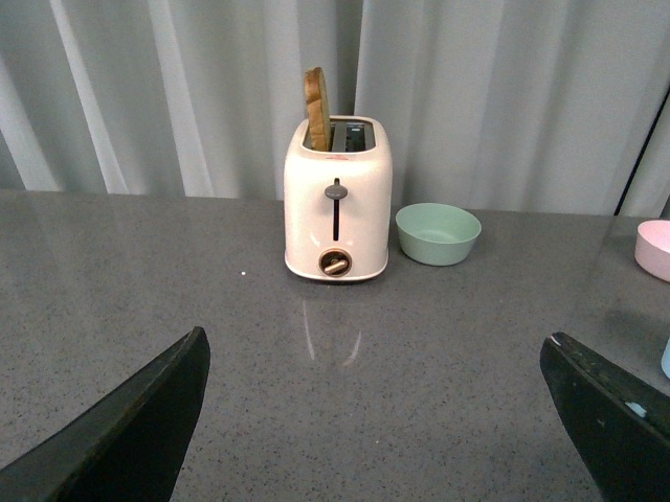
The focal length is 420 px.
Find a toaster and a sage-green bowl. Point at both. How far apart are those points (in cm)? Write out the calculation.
Toaster: pixel (336, 188), depth ≈ 44.1 cm
Sage-green bowl: pixel (438, 232), depth ≈ 65.0 cm
Difference across the image ≈ 16.2 cm
Depth difference = 65.0 − 44.1 = 20.9 cm
Straight-line distance = √(difference across the image² + depth difference²) = √(16.2² + 20.9²) = 26.4 cm
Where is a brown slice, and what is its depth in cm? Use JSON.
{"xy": [315, 81], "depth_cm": 48.5}
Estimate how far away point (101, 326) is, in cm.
46.5
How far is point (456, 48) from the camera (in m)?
0.601
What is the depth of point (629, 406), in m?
0.073
